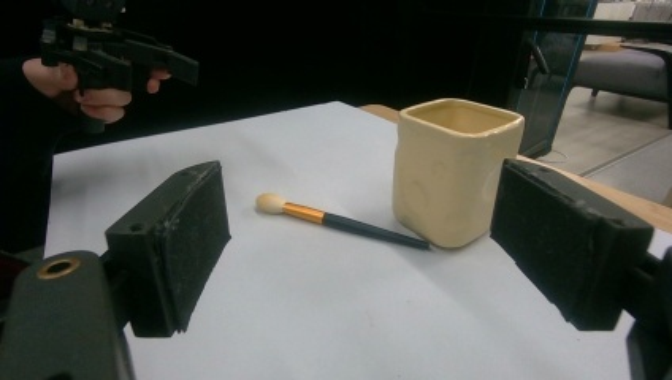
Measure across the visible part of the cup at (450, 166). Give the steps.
Real span ≈ 13.9 cm
Endpoints: (431, 242), (467, 100)
Span in the image = sqrt((467 - 431)^2 + (242 - 100)^2) = 146 px
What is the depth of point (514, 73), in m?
1.41
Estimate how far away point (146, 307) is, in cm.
7.4
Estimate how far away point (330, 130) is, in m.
0.58
